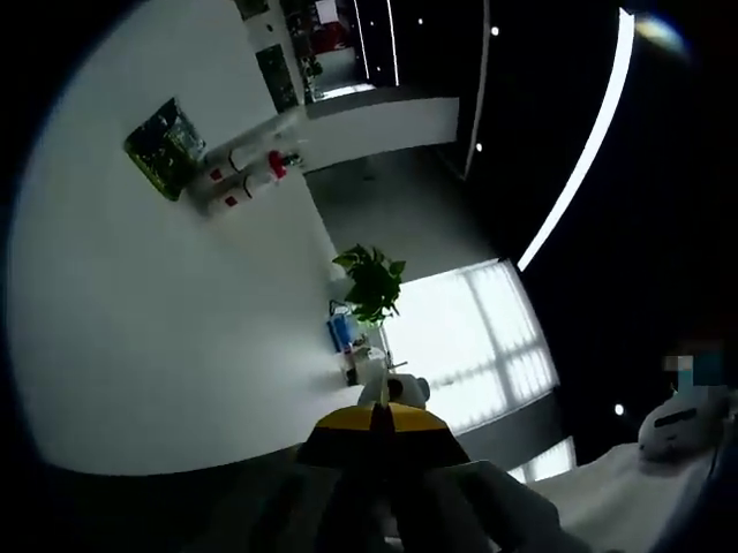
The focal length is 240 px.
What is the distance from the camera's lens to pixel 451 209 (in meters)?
2.986

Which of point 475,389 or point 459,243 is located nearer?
point 475,389

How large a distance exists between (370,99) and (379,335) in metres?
2.643

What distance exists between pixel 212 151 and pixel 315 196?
127.83 inches

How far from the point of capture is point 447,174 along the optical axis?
323.0cm

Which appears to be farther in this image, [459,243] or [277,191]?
[459,243]

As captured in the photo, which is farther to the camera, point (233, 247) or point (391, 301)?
point (391, 301)

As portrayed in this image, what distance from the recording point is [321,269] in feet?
3.352

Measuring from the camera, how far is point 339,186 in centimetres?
322.4

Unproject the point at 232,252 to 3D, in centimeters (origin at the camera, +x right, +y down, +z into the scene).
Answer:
(-23.6, -6.2, 33.5)

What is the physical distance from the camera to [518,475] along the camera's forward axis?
175.5 centimetres

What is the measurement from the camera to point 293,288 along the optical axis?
0.605m

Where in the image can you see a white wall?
[150, 334]

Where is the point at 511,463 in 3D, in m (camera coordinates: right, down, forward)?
(1.391, 1.828, 1.822)

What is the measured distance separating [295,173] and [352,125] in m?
1.843

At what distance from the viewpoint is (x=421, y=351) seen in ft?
7.905

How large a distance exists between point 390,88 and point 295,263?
2880 mm

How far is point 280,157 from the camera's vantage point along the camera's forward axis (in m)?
0.280
